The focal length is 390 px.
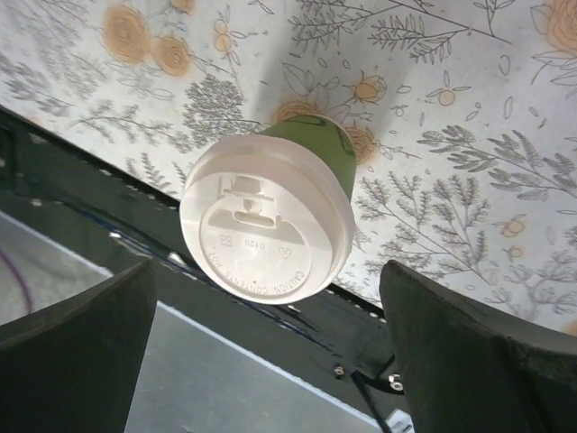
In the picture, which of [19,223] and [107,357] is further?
[19,223]

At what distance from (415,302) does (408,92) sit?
17.2 centimetres

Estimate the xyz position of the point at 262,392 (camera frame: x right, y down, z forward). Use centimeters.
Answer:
(-2.9, 19.5, 42.7)

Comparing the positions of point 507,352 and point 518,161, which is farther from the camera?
point 518,161

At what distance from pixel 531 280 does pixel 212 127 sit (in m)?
0.257

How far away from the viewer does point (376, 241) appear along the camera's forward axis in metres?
0.303

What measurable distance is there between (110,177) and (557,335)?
35.4 centimetres

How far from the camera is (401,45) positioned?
23.8 centimetres

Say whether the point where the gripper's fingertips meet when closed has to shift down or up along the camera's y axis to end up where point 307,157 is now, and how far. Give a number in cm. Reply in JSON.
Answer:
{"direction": "up", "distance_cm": 4.6}

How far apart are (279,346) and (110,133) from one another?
0.254 metres

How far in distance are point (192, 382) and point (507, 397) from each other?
1.480 ft

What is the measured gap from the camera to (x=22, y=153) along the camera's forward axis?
0.372m

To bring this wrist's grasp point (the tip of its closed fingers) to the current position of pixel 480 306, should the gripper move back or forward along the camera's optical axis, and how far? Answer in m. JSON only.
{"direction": "back", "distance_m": 0.049}

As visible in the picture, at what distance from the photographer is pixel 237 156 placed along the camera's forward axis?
17.1 centimetres

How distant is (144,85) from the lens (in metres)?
0.300

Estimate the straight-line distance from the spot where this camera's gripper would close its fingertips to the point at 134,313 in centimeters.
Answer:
5.0

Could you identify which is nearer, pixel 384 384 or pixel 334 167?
pixel 334 167

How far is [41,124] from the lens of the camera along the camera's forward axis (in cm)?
35.0

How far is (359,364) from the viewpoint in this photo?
0.362 m

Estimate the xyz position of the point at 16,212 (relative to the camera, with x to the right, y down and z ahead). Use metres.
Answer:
(-0.301, -0.005, 0.414)

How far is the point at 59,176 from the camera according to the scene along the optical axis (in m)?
0.370

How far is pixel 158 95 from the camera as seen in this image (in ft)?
0.986

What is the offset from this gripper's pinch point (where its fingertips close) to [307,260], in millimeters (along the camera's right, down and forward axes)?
(17, 0, 33)

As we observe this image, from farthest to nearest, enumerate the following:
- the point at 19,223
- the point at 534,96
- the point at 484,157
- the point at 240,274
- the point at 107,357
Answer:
the point at 19,223 → the point at 484,157 → the point at 534,96 → the point at 240,274 → the point at 107,357

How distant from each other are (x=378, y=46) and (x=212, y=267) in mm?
166

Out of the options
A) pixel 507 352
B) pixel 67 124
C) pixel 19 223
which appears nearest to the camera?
pixel 507 352

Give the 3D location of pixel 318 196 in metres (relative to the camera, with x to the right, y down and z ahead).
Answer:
(0.013, -0.009, 0.169)
